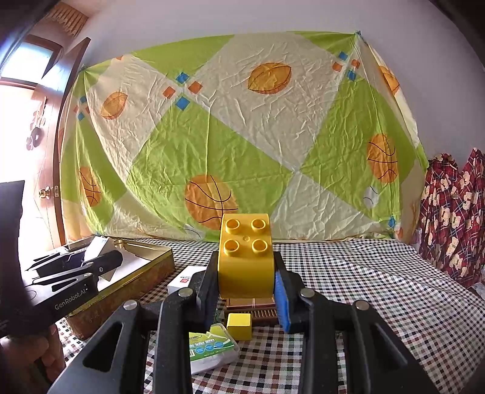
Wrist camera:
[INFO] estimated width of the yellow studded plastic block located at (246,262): 3.0 centimetres
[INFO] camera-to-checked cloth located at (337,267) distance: 36.5 centimetres
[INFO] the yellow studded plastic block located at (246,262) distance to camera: 9.8 centimetres
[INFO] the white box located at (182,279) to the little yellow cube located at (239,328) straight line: 11.9 centimetres
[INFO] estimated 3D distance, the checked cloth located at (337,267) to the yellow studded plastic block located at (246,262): 35.2 centimetres
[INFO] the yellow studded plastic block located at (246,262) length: 5.2 centimetres
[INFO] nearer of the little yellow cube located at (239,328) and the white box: the little yellow cube
